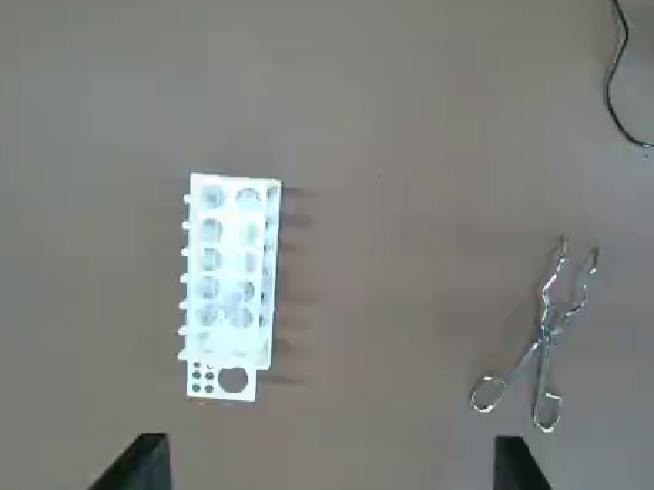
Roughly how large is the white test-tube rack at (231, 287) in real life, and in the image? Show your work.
Physical size ~ 22.3 cm
Opposite edges: (222, 399), (235, 177)
Size in the image = sqrt((235 - 222)**2 + (399 - 177)**2) = 222 px
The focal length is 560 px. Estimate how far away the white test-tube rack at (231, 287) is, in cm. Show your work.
Depth = focal length * physical size / size in the image = 560 * 22.3 / 222 = 56.3 cm
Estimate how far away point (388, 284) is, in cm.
63.9
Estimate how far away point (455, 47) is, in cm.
59.6
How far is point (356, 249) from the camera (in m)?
0.632
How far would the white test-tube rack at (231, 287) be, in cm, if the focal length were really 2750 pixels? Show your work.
Depth = focal length * physical size / size in the image = 2750 * 22.3 / 222 = 276.2 cm
